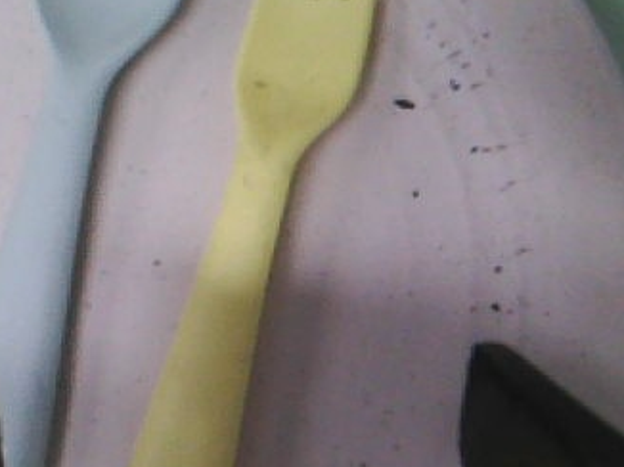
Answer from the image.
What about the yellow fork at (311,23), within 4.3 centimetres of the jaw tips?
No
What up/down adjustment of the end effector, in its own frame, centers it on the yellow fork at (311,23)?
3.2 centimetres up
